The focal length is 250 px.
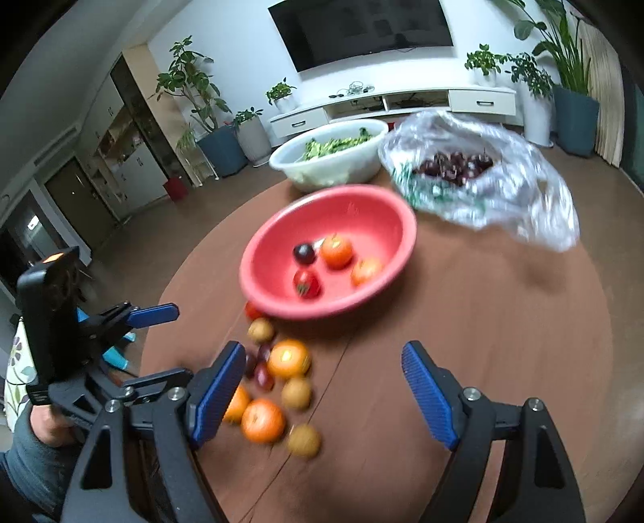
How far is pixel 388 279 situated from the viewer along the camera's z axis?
0.188 metres

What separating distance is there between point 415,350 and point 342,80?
2280 millimetres

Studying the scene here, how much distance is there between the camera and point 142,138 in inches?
86.93

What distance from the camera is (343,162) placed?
1.155 ft

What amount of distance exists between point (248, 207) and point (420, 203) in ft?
1.208

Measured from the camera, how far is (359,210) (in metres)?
0.304

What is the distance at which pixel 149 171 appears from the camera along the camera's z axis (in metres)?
2.656

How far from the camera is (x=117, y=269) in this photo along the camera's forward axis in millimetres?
2125

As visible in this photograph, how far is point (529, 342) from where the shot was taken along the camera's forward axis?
6.22 inches

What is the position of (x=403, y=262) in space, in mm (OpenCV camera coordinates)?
(65, -13, 193)

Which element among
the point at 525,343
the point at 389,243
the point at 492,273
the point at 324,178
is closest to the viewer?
the point at 525,343

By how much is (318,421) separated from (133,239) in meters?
3.503

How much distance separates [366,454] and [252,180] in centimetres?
223.6

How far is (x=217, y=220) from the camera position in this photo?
1724 millimetres

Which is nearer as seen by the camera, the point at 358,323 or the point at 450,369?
the point at 450,369

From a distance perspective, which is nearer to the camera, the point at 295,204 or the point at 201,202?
the point at 295,204

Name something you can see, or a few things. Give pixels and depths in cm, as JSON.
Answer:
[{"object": "red bowl", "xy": [273, 241], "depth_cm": 30.8}]

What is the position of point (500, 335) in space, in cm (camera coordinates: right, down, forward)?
(15.9, 5.1, 17.5)
